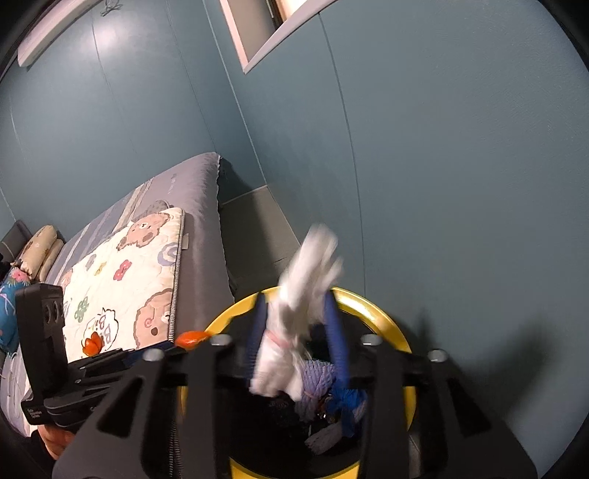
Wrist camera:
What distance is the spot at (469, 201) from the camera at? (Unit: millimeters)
115 millimeters
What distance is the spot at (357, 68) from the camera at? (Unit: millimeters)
157 millimeters
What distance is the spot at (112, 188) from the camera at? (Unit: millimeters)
1349 millimeters
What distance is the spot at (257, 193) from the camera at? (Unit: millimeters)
1733 millimeters
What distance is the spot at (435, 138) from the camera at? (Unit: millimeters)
122 millimeters
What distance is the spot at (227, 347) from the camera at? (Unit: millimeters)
71 millimeters
